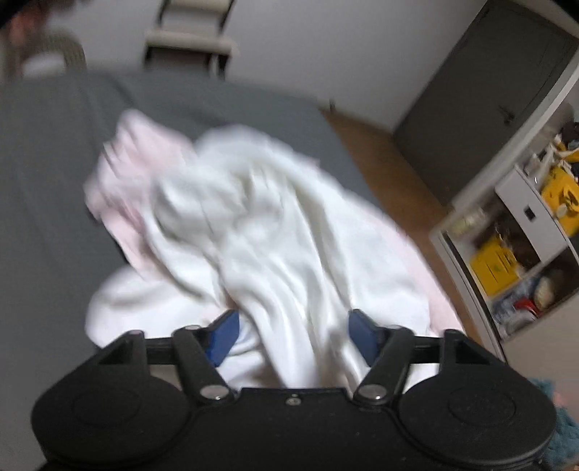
distance camera the white garment near (275, 254)
Give it in centimetres.
Approximately 15.9 centimeters
How do point (79, 325) and point (94, 226) compare, which is closer to the camera?
Point (79, 325)
What's the range from the camera to point (462, 351), in centimetres?
Approximately 7.5 centimeters
Give me the range from the camera to point (492, 288). Give it in centimetres.
Approximately 143.6 centimeters
Tell me how far it is between the white garment near (275, 254) and point (79, 325). Give it in centimetres.
Approximately 13.7 centimeters
From where this photo was taken, how far away is point (392, 56), in centimetres?
Approximately 168.5 centimeters
Which is the closer of the two, point (176, 100) or point (354, 70)?
Point (176, 100)
